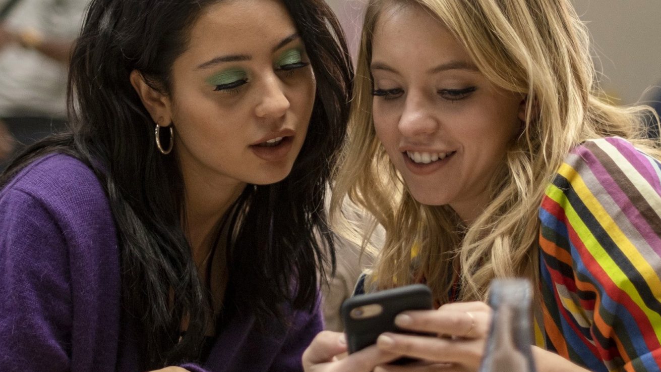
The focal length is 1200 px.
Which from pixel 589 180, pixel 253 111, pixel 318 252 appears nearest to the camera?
pixel 589 180

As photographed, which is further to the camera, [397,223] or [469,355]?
[397,223]

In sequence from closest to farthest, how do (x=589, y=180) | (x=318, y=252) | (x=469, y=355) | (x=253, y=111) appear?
(x=469, y=355)
(x=589, y=180)
(x=253, y=111)
(x=318, y=252)

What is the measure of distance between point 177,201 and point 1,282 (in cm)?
43

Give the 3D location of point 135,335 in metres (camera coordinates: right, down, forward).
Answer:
(-0.29, 0.23, 1.80)

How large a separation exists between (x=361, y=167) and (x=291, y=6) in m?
0.30

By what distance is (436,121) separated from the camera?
1.74 m

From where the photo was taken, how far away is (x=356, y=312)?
1179mm

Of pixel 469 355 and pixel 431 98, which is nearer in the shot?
pixel 469 355

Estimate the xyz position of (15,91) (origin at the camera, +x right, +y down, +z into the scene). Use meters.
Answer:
(-1.28, -0.38, 4.83)

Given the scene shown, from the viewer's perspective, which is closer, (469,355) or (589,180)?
(469,355)

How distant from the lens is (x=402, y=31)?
1.75 meters

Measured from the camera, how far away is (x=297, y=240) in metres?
2.13

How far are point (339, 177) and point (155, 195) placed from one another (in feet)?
1.11

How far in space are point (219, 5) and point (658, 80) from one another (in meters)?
9.21

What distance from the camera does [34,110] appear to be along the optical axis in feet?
16.0

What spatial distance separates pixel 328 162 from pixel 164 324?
0.49 metres

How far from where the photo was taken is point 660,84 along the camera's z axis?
1039 centimetres

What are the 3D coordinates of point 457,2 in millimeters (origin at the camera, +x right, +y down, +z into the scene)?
(176, -255, 1702)

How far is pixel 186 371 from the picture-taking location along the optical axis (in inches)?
61.4

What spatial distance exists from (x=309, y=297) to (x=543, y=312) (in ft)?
1.91

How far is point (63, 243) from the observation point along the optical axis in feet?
5.52

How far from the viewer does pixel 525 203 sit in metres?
1.67
